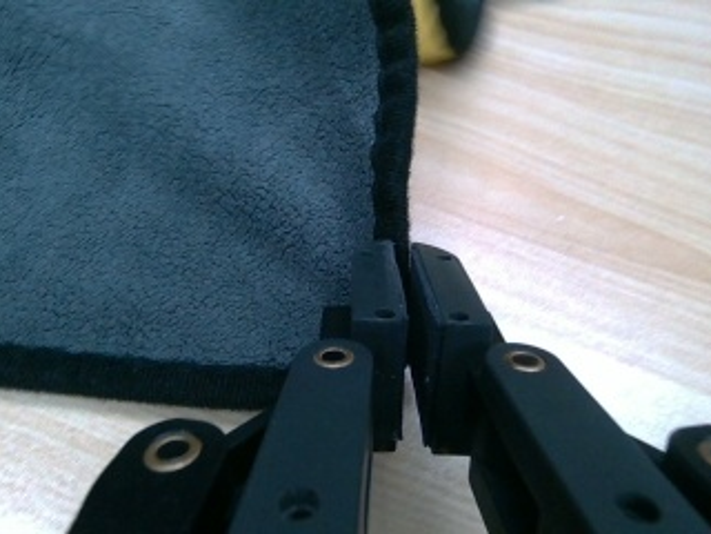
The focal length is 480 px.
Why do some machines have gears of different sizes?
Meshing gears of different sizes lets a machine trade speed for turning force, or the other way round.

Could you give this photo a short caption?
A black robotic gripper at the corner of a cloth.

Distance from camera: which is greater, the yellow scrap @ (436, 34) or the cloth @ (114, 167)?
yellow scrap

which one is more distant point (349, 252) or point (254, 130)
point (254, 130)

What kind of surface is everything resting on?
It's a pale surface with a wood-grain look.

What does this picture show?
A black two-fingered gripper is closed around or near the corner of a blue-grey fabric with black edging, with a yellow and dark item partly visible at the top.

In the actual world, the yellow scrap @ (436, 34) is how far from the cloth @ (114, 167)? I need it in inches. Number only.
4.6

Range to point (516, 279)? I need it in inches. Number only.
5.2

